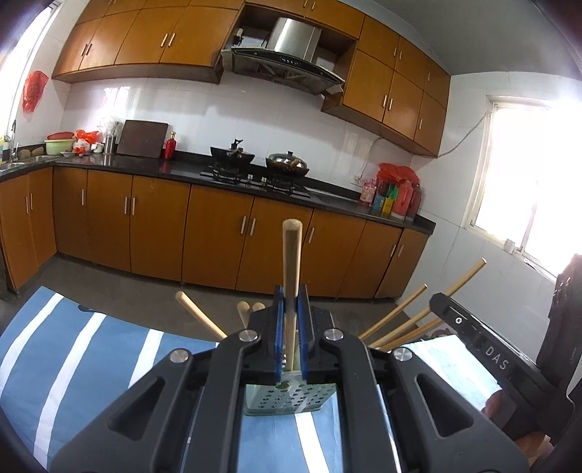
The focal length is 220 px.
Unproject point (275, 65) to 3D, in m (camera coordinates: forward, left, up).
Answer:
(1.160, 0.098, 1.143)

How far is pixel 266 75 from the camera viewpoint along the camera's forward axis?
1.40m

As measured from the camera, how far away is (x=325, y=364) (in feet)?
0.22

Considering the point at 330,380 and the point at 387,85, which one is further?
the point at 387,85

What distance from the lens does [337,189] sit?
199.2 cm

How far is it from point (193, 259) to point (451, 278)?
195.5 cm

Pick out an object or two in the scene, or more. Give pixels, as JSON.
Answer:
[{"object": "chopstick", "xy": [292, 262]}]

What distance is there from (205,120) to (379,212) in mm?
1628

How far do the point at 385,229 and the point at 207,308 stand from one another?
4.545 feet

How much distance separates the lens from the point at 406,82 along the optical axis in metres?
1.37

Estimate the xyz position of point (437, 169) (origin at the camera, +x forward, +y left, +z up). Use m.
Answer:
(1.720, -1.399, 0.648)

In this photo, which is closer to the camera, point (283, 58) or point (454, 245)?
point (283, 58)

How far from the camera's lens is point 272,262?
148.6cm

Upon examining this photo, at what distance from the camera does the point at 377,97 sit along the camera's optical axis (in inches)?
54.84

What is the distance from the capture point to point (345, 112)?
1534mm

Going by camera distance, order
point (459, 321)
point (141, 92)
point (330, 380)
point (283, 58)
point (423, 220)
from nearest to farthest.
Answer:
point (330, 380), point (459, 321), point (283, 58), point (141, 92), point (423, 220)

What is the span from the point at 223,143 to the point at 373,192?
1.40 metres

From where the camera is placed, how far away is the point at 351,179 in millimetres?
2002
